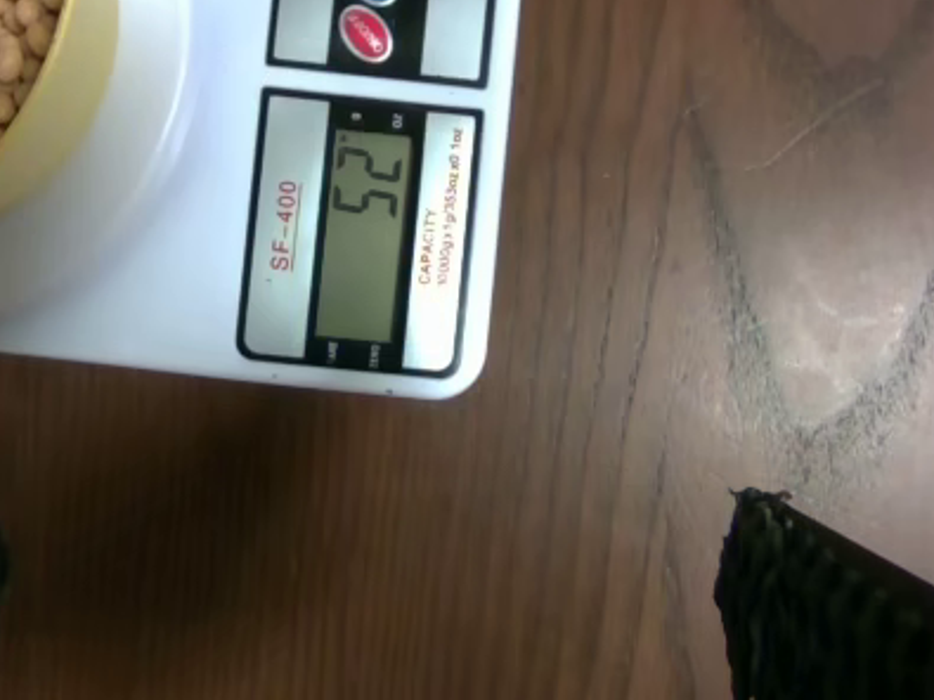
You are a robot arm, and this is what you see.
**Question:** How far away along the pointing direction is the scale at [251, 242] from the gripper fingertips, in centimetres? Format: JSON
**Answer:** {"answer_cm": 10.8}

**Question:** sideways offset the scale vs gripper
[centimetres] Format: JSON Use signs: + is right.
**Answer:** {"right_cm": -2.9}

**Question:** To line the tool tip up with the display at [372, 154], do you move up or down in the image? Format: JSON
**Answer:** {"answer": "up"}

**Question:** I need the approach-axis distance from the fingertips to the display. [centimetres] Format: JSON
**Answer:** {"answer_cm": 11.9}

